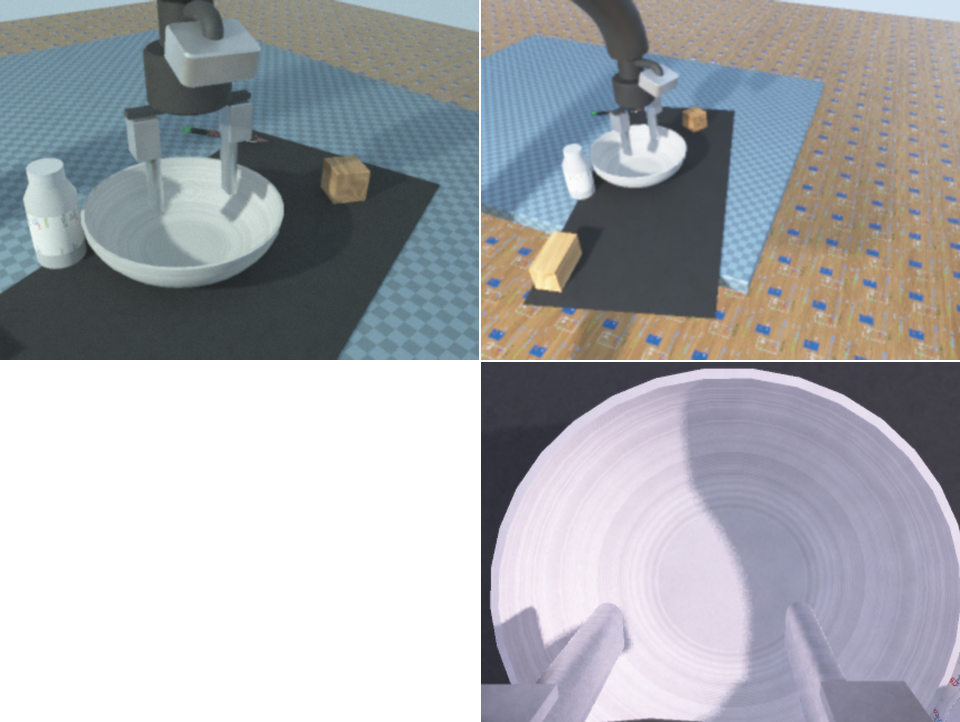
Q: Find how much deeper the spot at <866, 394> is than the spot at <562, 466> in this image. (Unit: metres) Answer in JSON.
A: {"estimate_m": 0.030}
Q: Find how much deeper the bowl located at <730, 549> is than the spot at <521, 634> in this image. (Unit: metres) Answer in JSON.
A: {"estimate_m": 0.030}
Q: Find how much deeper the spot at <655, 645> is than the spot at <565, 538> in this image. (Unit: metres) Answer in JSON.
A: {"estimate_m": 0.032}
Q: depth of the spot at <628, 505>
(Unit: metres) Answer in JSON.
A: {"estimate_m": 0.190}
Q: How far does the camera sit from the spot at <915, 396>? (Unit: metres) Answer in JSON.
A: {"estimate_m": 0.187}
